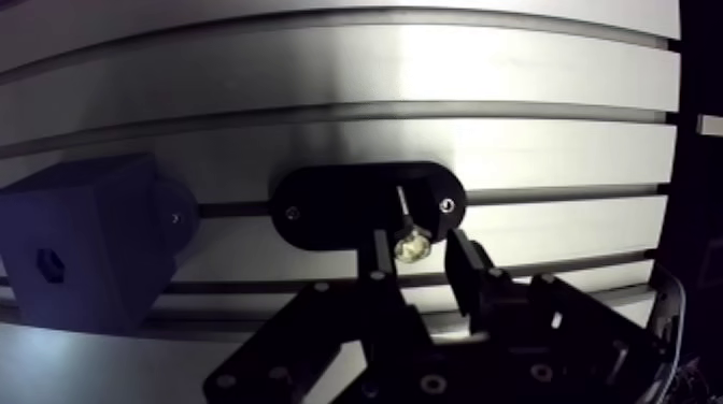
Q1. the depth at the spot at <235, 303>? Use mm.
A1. approx. 246 millimeters

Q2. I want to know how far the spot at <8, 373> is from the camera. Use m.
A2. approx. 0.260 meters

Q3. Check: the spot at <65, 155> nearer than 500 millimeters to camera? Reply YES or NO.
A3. YES

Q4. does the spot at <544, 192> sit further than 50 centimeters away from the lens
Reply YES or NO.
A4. NO

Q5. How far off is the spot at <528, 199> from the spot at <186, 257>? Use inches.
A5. approx. 8.2 inches

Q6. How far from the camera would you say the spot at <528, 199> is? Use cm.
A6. approx. 23.0 centimeters

